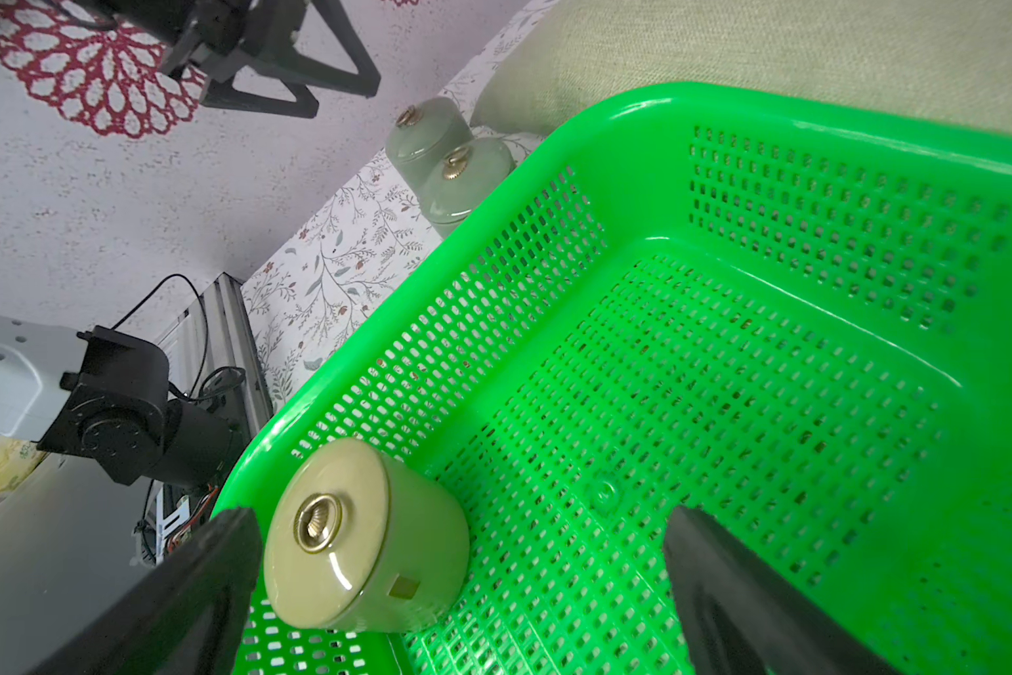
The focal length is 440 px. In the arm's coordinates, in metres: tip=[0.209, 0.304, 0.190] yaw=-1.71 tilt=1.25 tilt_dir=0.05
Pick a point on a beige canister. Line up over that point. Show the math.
Beige canister: at (368, 544)
Going straight down, the gripper lands at: (645, 636)
Error right in the image ≈ -0.095 m
Error up in the image ≈ 0.027 m
Image right, in the arm's axes = (cos(yaw), sin(yaw)) = (cos(-1.71), sin(-1.71)) = (-0.139, -0.990)
Image up, in the arm's axes = (-sin(yaw), cos(yaw)) = (0.990, -0.139)
Move = error right × image right + error up × image up = -0.095 × (-0.139, -0.990) + 0.027 × (0.990, -0.139) = (0.040, 0.090) m
New position = tip + move = (0.209, 0.304) + (0.040, 0.090) = (0.249, 0.394) m
Distance to move = √(0.040² + 0.090²) = 0.098 m
Already lined up (within 0.02 m)? 0.098 ≥ 0.02, so no
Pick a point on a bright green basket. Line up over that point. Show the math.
Bright green basket: at (757, 308)
Going straight down, the gripper lands at: (645, 636)
Error right in the image ≈ 0.105 m
Error up in the image ≈ 0.143 m
Image right, in the arm's axes = (cos(yaw), sin(yaw)) = (cos(-1.71), sin(-1.71)) = (-0.139, -0.990)
Image up, in the arm's axes = (-sin(yaw), cos(yaw)) = (0.990, -0.139)
Move = error right × image right + error up × image up = 0.105 × (-0.139, -0.990) + 0.143 × (0.990, -0.139) = (0.127, -0.124) m
New position = tip + move = (0.209, 0.304) + (0.127, -0.124) = (0.336, 0.180) m
Distance to move = √(0.127² + (-0.124)²) = 0.177 m
Already lined up (within 0.02 m)? 0.177 ≥ 0.02, so no
